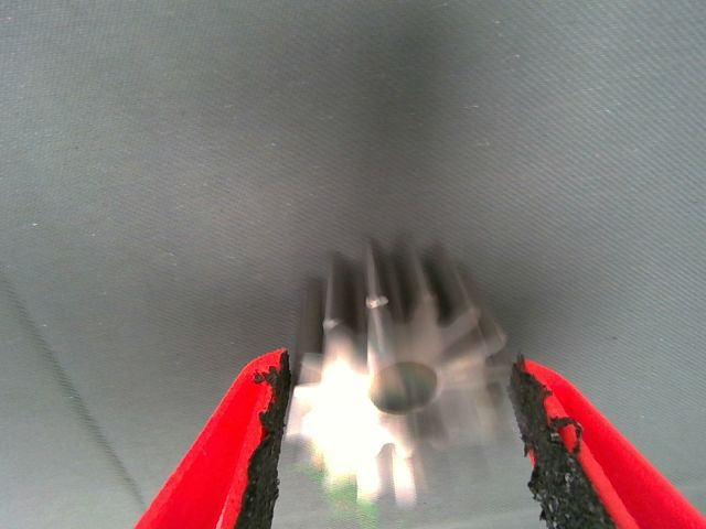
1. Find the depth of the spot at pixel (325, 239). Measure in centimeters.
11.3 centimeters
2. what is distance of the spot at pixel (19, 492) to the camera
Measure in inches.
6.1 inches
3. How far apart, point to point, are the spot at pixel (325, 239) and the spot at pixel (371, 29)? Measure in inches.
2.0 inches
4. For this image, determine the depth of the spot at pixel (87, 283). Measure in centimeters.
11.4 centimeters
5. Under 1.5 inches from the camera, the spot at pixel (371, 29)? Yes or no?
no
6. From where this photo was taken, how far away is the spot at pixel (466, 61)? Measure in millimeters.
96 millimeters
